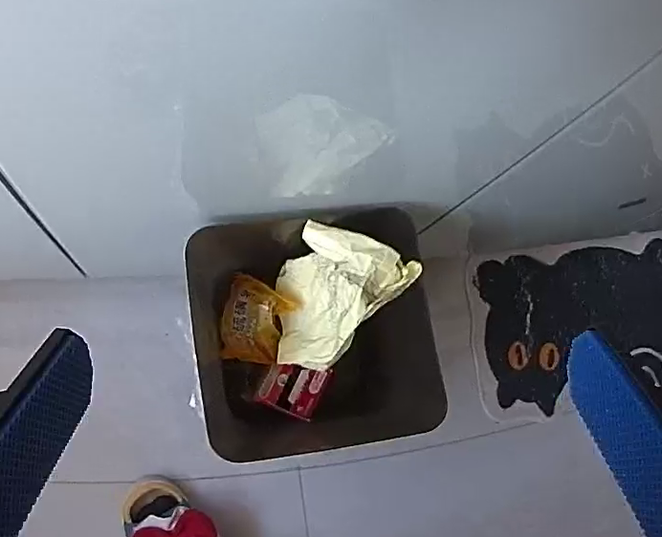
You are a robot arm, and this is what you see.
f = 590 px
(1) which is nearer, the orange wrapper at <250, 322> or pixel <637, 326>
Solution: The orange wrapper at <250, 322>.
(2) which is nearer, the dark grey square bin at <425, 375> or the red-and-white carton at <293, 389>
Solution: The dark grey square bin.
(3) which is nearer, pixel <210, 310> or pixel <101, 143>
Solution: Pixel <101, 143>.
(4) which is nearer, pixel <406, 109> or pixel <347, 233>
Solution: Pixel <406, 109>.
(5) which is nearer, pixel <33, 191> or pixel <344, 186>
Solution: Pixel <33, 191>.
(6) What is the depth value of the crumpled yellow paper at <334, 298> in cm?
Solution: About 51.1cm.
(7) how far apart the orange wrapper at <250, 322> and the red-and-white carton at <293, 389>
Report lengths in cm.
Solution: About 7.9cm.
